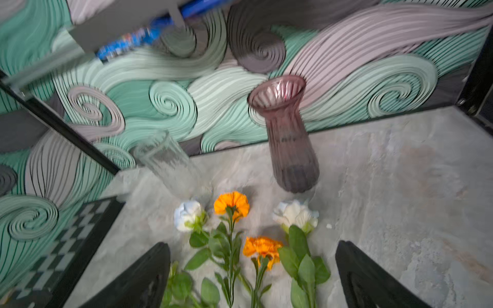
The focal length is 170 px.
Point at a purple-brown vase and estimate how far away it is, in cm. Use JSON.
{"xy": [298, 179], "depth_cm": 35.3}
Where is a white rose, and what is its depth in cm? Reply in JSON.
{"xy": [291, 213], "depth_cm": 30.4}
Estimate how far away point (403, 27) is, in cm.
35.7
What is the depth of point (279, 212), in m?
0.318
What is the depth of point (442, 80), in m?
0.408
